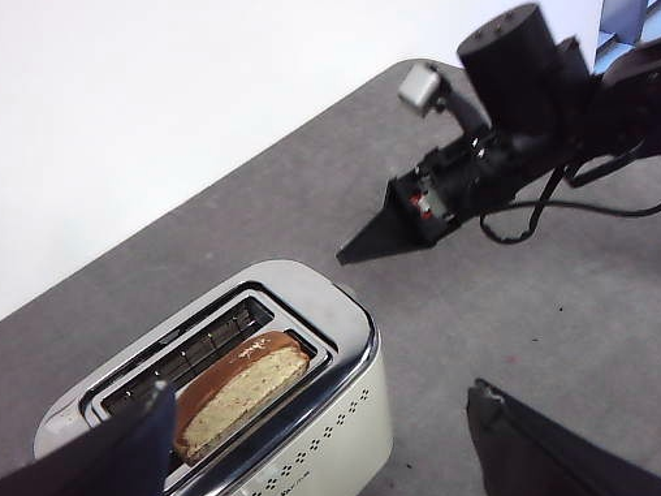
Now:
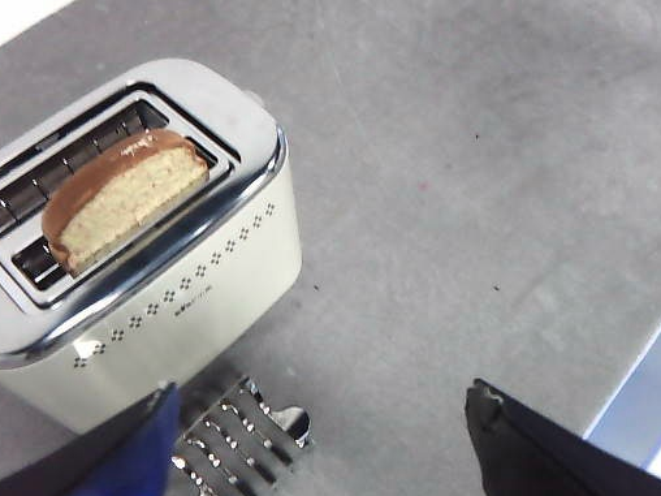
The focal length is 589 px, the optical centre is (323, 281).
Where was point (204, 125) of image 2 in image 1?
[305, 318]
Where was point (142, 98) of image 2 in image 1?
[251, 295]
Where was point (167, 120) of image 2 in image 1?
[272, 314]
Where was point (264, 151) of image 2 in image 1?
[359, 340]
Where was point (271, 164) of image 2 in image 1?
[366, 353]
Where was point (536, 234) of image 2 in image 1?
[636, 411]
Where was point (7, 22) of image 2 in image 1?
[132, 222]
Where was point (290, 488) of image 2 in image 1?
out of view
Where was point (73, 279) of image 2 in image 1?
[188, 469]
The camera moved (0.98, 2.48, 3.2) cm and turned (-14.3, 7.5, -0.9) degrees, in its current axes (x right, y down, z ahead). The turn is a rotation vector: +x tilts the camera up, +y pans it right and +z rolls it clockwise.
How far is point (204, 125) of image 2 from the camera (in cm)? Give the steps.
In image 1: (305, 318)
Lens distortion: small
Without the rotation = (305, 318) rotated by (14.3, -7.5, 0.9) degrees = (226, 168)
Parallax in y = 168 − 125 = 43 px
Pixels from centre = 168 − 281 = -113 px
Depth = (focal length × move down − pixels from centre × move ahead) / parallax = (589 × 2.48 − (-113) × 3.2) / 43 = (1460.72 − (-361.6)) / 43 = 1822.32 / 43 = 42.4 cm
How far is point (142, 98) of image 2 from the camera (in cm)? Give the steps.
In image 1: (251, 295)
Lens distortion: small
Without the rotation = (251, 295) rotated by (14.3, -7.5, 0.9) degrees = (169, 142)
Parallax in y = 142 − 98 = 44 px
Pixels from centre = 142 − 281 = -139 px
Depth = (focal length × move down − pixels from centre × move ahead) / parallax = (589 × 2.48 − (-139) × 3.2) / 44 = (1460.72 − (-444.8)) / 44 = 1905.52 / 44 = 43.3 cm
